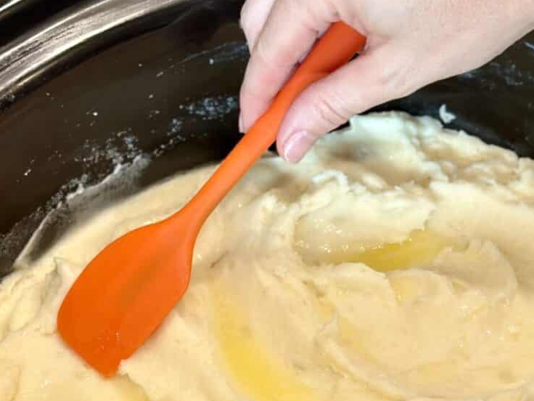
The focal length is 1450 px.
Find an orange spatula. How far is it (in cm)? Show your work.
Pixel: (170, 242)
Endpoints: (78, 352), (352, 28)
Span in the image = √((352 - 78)² + (352 - 28)²) = 424 px
Real span ≈ 18.5 cm
Distance from the camera = focal length · real span / span in the image = 1450 · 18.5 / 424 = 63.3 cm
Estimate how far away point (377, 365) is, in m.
0.62
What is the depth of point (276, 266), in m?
0.66
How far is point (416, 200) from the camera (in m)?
0.68
